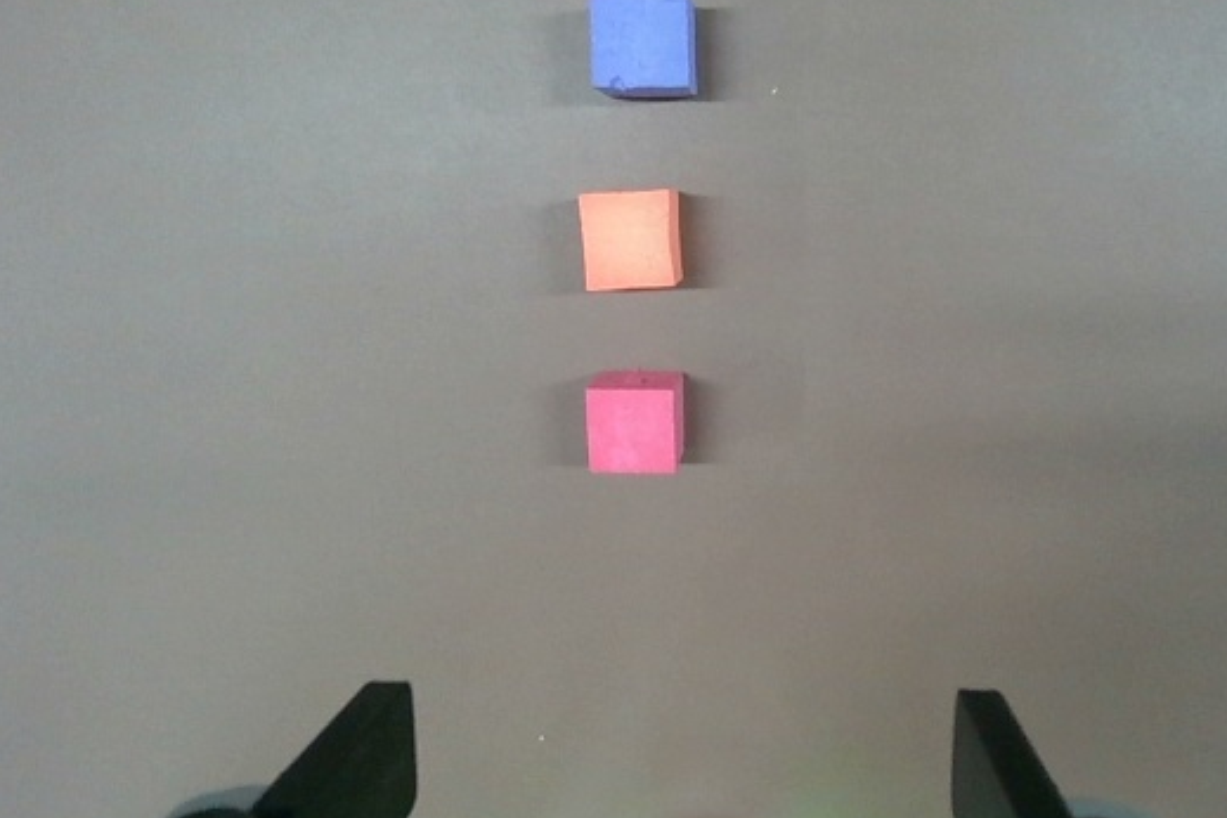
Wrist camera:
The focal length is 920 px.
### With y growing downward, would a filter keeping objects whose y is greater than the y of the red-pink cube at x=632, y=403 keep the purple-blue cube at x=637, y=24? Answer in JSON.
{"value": "no"}

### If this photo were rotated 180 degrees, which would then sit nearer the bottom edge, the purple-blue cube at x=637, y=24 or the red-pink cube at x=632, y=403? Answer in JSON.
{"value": "the purple-blue cube"}

